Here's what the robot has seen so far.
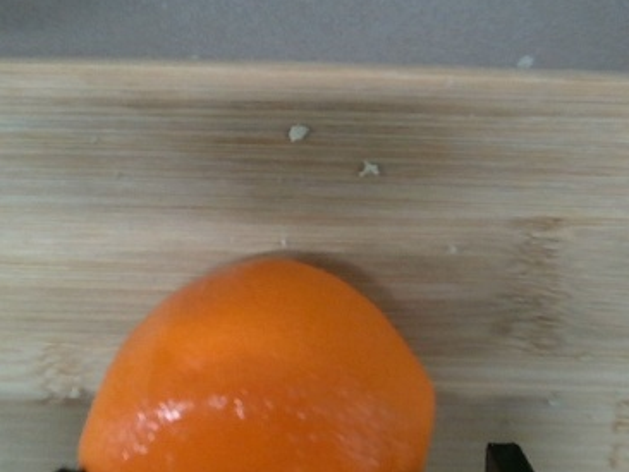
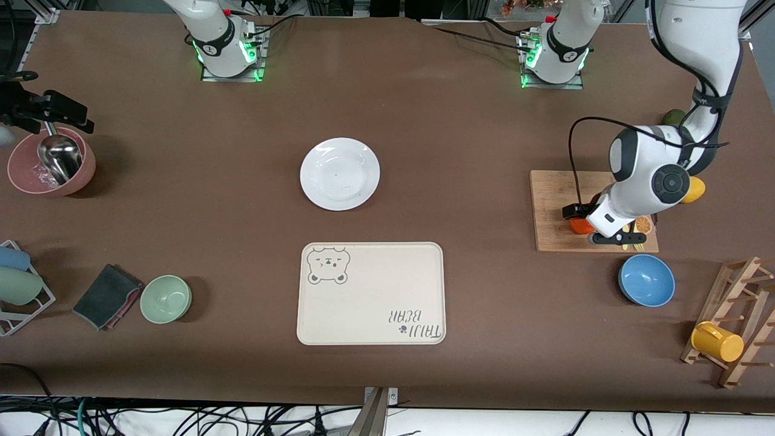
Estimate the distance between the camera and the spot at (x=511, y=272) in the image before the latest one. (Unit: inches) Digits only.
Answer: 6.6
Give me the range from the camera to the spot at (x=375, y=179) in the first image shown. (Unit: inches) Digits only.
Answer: 6.4
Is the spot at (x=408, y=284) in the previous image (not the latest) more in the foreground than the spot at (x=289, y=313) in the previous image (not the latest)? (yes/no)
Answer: no
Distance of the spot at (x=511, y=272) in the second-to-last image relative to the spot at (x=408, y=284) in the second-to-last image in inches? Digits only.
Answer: 1.0
